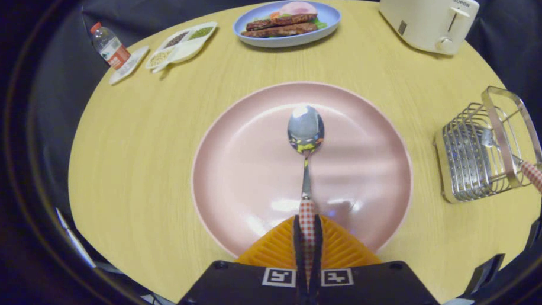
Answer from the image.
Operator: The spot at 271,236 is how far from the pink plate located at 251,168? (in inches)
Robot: I'd say 3.1 inches.
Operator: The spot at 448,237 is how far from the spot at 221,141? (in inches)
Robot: I'd say 10.2 inches.
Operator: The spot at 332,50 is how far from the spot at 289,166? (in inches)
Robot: I'd say 8.4 inches.
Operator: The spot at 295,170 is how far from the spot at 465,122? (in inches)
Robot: I'd say 6.9 inches.
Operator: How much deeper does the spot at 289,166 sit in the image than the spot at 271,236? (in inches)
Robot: 2.3 inches behind.
